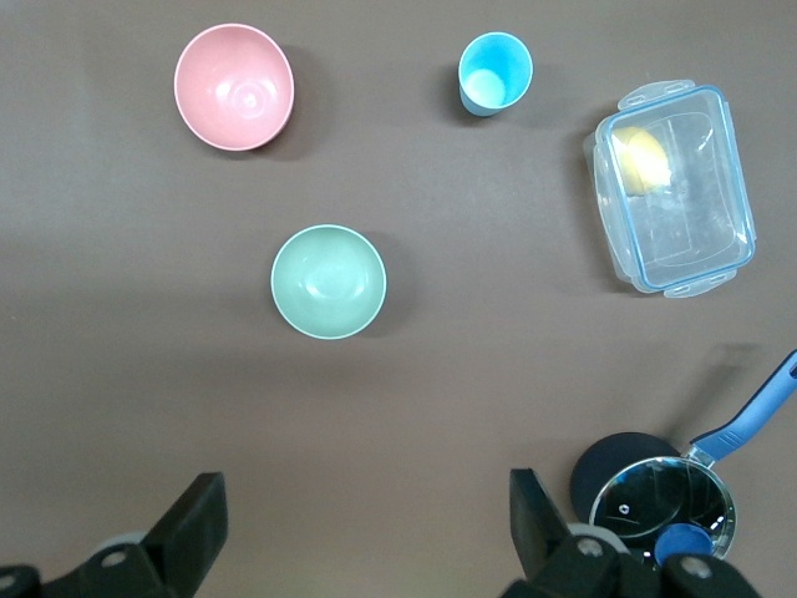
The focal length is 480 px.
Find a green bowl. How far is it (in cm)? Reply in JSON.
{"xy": [328, 273], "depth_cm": 60.2}
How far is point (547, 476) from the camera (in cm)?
65.0
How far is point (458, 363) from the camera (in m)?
0.629
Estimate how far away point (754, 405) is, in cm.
53.5
